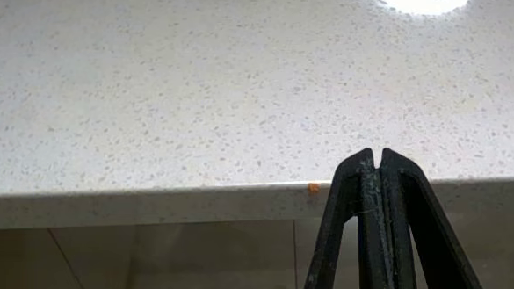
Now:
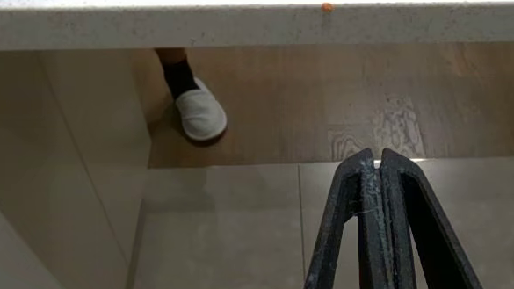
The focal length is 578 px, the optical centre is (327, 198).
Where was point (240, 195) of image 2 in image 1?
[233, 253]
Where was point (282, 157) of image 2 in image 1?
hidden
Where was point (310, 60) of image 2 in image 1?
hidden
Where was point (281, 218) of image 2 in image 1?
[275, 279]
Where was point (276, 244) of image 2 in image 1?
out of view
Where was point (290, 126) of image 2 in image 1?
hidden
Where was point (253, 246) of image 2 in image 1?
out of view
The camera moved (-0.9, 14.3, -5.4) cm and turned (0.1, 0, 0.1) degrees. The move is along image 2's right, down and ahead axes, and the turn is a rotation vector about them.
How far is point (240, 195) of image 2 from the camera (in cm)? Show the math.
Same point in image 1: (233, 253)
Lens distortion: small
Corrected for the turn = (233, 253) rotated by (-0.1, 0, -0.1) degrees = (233, 254)
Shift in y = 254 - 195 = 59 px
Pixels from centre = 254 - 198 = 56 px
Depth = (focal length * move down - pixels from centre * move ahead) / shift = (578 * 14.3 - 56 * (-5.4)) / 59 = (8265.4 - (-302.4)) / 59 = 8567.8 / 59 = 145.2 cm
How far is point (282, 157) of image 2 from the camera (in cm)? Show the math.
Same point in image 1: hidden, so can't triangulate
Depth ≈ 154.9 cm
